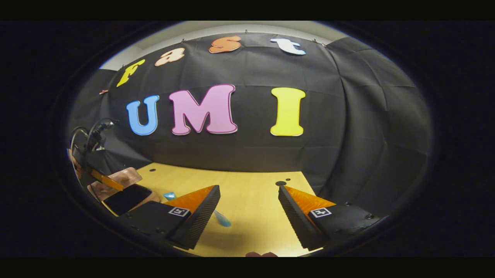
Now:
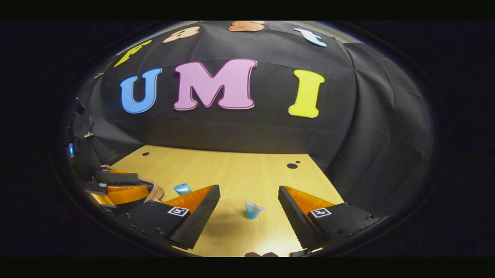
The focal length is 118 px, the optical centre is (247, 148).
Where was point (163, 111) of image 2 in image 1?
[164, 135]
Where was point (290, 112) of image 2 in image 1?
[272, 132]
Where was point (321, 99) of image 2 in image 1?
[303, 115]
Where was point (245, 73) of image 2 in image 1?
[225, 99]
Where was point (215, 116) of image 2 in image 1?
[206, 139]
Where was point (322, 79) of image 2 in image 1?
[303, 94]
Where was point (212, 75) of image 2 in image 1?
[199, 103]
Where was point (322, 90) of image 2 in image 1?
[304, 105]
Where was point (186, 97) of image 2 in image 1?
[181, 124]
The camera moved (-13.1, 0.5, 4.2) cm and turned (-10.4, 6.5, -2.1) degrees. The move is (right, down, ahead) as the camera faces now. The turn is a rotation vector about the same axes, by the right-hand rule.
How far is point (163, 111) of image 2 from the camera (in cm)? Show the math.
Same point in image 1: (164, 135)
Lens distortion: too large to triangulate
Depth by eye ≈ 44.8 cm
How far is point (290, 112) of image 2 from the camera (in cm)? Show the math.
Same point in image 1: (272, 132)
Lens distortion: too large to triangulate
Depth by eye ≈ 49.5 cm
